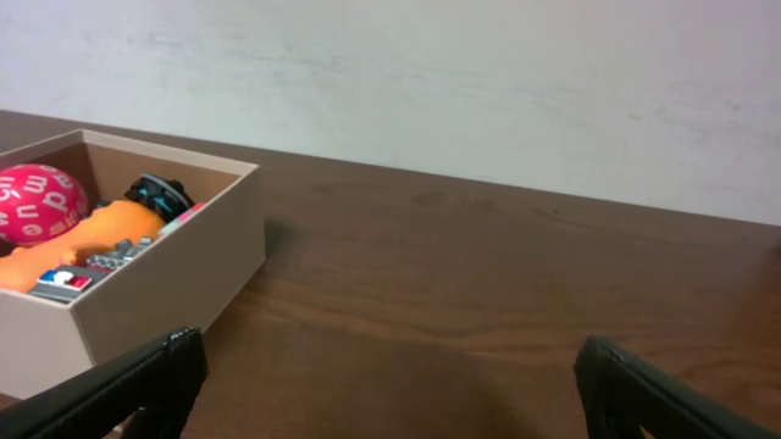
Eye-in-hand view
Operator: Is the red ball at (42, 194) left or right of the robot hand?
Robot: Left
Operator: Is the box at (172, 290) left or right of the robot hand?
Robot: Left
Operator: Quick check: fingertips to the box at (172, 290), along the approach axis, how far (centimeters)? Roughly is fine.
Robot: 14 centimeters
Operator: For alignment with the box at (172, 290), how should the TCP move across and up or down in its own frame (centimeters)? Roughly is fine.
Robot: 14 centimeters left, then 8 centimeters down
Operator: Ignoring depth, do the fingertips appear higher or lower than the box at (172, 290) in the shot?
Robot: Lower
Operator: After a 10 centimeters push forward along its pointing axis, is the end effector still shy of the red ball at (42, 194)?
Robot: Yes
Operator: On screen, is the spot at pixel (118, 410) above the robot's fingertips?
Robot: No
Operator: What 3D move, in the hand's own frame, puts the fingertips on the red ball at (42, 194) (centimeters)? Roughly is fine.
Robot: 25 centimeters left, then 3 centimeters down, then 19 centimeters forward
